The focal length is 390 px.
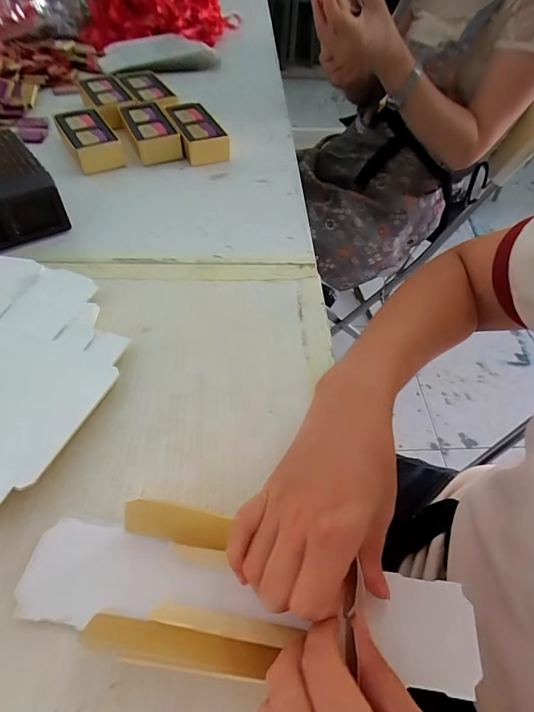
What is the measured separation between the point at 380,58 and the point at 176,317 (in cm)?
64.5

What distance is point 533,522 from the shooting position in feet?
0.729

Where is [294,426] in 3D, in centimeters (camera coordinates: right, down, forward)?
(2.0, 5.2, 28.8)

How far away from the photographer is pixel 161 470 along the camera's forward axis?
0.869 feet

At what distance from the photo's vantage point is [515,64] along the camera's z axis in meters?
0.579

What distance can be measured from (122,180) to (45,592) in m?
0.457

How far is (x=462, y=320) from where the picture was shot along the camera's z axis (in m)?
0.318

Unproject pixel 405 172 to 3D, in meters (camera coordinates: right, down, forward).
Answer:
(0.275, -0.366, 0.772)

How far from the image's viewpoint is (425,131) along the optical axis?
67.8 centimetres

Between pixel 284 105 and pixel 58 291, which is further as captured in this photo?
pixel 284 105

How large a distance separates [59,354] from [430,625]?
31.0cm

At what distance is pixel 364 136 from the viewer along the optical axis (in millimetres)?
796

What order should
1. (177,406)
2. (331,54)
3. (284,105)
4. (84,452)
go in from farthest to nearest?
(284,105)
(331,54)
(177,406)
(84,452)

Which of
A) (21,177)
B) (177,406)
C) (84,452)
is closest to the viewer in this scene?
(84,452)

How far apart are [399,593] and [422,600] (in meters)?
0.013

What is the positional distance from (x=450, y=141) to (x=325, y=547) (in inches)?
29.01

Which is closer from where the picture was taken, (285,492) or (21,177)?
(285,492)

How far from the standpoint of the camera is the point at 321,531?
186 mm

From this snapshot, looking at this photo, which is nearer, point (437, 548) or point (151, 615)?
point (151, 615)

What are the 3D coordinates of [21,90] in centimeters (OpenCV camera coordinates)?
(-38.5, -41.6, 60.7)

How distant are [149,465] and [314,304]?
0.204 m

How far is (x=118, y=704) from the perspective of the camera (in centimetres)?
19.2

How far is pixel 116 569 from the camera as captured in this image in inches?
8.87
